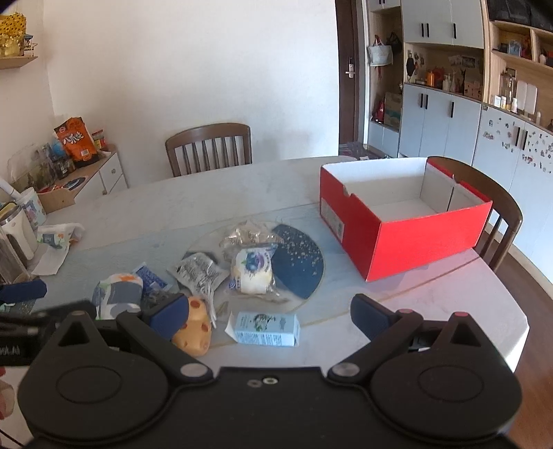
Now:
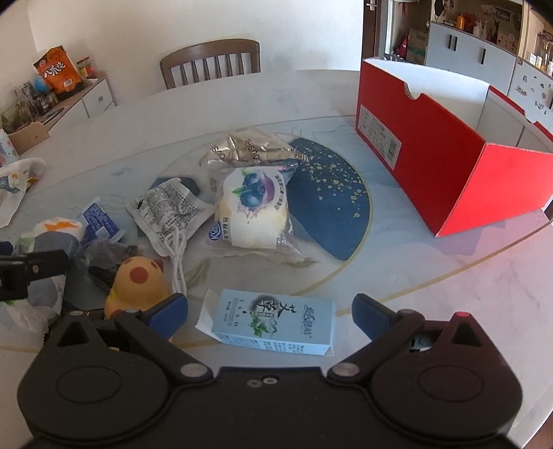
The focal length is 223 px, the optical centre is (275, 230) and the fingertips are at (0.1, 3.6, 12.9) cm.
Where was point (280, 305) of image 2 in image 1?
[268, 317]
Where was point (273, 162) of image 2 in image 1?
[263, 245]
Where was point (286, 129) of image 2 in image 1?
[271, 217]
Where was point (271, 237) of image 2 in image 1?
[263, 287]
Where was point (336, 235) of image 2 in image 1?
[301, 285]
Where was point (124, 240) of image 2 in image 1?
[172, 290]
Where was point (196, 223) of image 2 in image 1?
[218, 281]
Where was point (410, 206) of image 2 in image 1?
[351, 264]
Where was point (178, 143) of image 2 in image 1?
[197, 227]
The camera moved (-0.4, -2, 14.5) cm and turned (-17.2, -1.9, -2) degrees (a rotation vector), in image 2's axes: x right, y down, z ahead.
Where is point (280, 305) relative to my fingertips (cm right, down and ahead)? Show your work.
Match in image 1: (268, 317)
Lens distortion: too large to triangulate
Estimated depth ≈ 12.9 cm
Right of the camera ≈ 0.3 cm
Down from the camera ≈ 4.5 cm
From the fingertips = (right, down, depth) - fingertips = (0.3, 4.5, 12.9) - (0.1, 3.6, 12.9) = (0.2, 0.9, 0.0) cm
Would closing now pinch that exact spot? yes
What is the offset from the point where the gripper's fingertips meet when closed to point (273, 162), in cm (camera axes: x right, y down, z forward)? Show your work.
Match in image 1: (263, 245)
Lens distortion: too large to triangulate
Estimated depth ≈ 19.5 cm
Right of the camera ≈ -0.2 cm
Down from the camera ≈ -6.1 cm
From the fingertips = (right, down, depth) - fingertips = (-0.2, -6.1, 19.5) - (0.1, 3.6, 12.9) = (-0.3, -9.7, 6.6) cm
Would closing now pinch that exact spot? no
